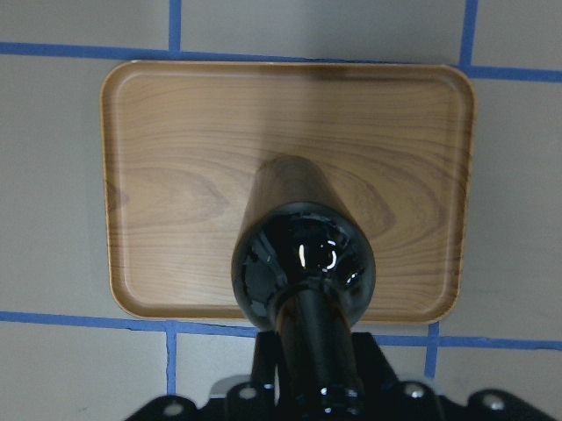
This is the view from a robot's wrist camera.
How far above or below the gripper's pointing line is the tray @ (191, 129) in the wrist camera image? Use m. Format: JSON Count up as positive.
Answer:
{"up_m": 0.108}
The tray, left of the hand or right of it? Format: JSON
Answer:
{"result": "left"}
how far till the fingertips are even with the tray
Use m. Format: JSON
Answer:
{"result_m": 0.199}
